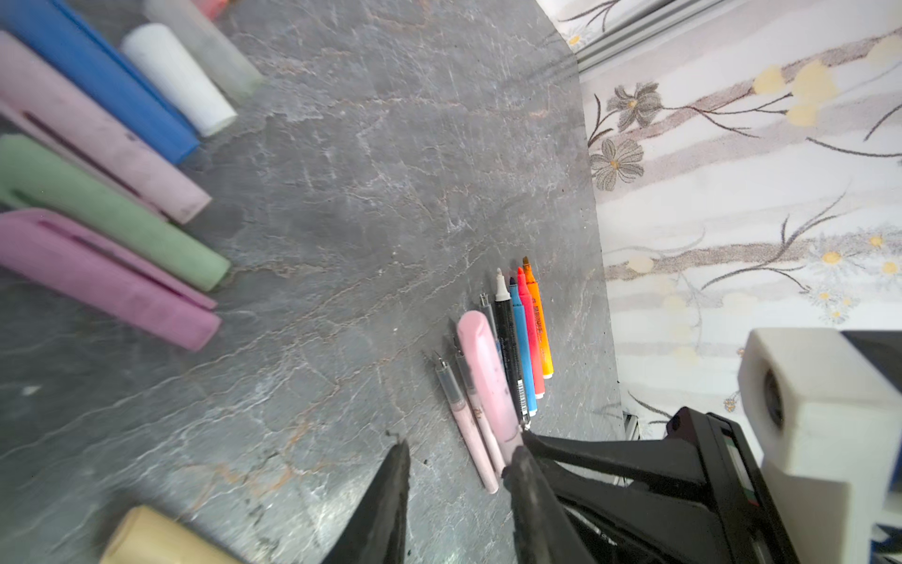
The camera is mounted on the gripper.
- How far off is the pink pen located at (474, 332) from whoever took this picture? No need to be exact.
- Roughly 21 cm from the viewpoint.
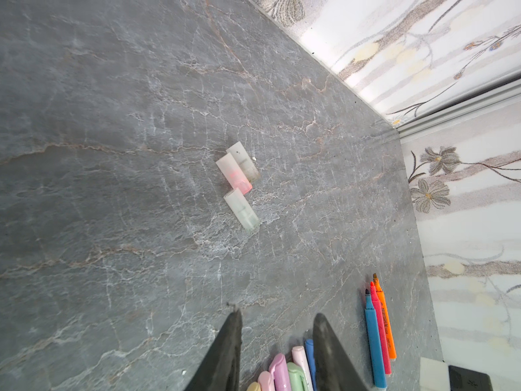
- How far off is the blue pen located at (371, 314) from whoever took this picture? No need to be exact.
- Roughly 31 cm from the viewpoint.
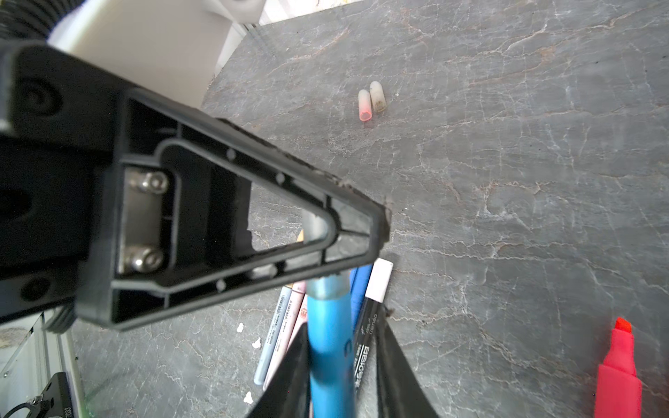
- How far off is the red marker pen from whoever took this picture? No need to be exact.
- Roughly 12 cm from the viewpoint.
